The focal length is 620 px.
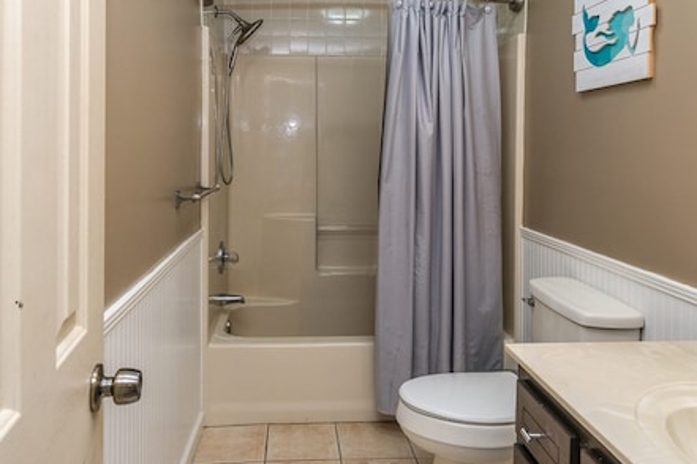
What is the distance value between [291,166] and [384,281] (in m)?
1.05

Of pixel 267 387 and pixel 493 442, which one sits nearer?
pixel 493 442

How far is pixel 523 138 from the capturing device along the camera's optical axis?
254cm

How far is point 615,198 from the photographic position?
5.92 ft

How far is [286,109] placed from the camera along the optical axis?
3308 mm

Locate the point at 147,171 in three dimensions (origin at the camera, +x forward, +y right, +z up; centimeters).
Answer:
(170, -53, 17)

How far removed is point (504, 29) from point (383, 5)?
31.3 inches

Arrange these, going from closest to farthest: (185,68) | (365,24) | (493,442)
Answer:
1. (493,442)
2. (185,68)
3. (365,24)

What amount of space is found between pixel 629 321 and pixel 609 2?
36.7 inches

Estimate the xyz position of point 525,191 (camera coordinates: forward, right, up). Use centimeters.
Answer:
(256, 74, 17)

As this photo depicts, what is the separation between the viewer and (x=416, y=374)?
2.64 metres

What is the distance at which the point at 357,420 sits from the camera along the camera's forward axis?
9.38 ft

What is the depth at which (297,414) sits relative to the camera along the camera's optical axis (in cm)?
286

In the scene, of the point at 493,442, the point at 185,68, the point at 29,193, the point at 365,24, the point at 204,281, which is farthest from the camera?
the point at 365,24

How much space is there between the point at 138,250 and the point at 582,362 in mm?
1097

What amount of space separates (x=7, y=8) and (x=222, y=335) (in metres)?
2.51

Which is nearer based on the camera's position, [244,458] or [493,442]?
[493,442]

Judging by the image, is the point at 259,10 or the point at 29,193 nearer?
the point at 29,193

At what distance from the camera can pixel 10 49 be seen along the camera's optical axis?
1.88 feet

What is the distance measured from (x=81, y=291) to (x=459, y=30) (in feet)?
7.01

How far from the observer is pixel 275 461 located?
2527mm

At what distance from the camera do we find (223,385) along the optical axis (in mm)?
2848

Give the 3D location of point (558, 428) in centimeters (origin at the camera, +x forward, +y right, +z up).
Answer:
(112, 38, -35)
